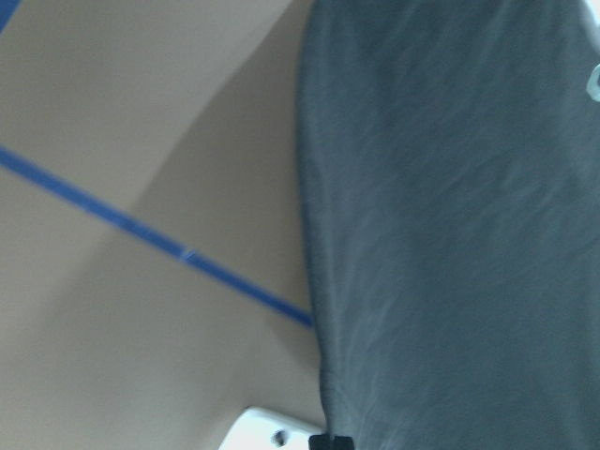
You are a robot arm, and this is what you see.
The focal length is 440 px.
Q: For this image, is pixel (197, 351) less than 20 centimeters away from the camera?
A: No
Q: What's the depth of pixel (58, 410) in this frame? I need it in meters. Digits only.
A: 0.274
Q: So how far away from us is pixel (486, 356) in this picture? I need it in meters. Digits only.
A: 0.330
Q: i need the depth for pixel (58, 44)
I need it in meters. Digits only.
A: 0.235
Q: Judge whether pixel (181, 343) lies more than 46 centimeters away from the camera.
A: No
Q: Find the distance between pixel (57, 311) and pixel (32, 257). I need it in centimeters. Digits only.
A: 3.6
